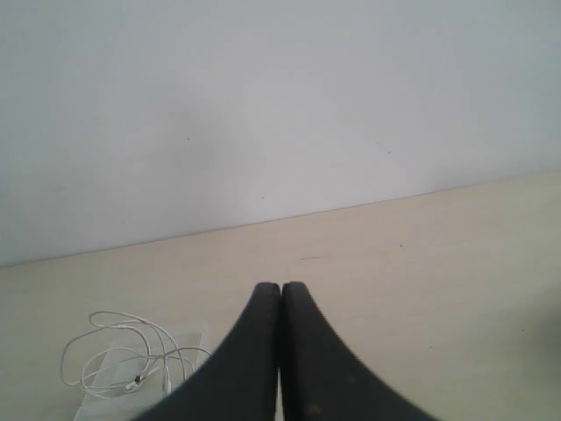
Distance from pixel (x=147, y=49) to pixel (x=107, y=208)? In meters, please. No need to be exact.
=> Approx. 0.28 m
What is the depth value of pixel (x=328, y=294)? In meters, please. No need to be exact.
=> Approx. 0.50 m
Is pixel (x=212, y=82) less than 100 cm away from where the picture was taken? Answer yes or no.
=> Yes
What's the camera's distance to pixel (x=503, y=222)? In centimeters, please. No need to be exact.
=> Approx. 57 cm
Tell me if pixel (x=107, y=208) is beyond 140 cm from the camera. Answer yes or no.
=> No
